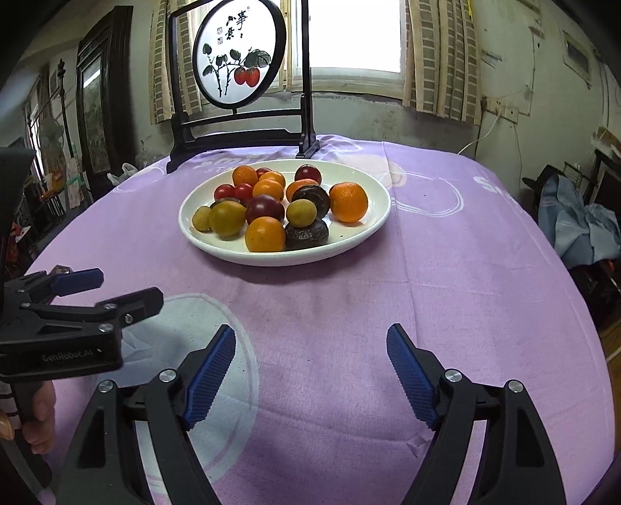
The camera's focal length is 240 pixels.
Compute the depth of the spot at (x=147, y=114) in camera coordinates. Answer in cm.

102.9 cm

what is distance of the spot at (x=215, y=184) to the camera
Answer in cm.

31.8 cm

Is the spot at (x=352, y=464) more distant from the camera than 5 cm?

Yes

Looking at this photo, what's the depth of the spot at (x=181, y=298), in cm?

19.4 cm

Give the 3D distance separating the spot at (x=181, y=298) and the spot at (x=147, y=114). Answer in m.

1.594 m

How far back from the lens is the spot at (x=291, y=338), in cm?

16.8 cm

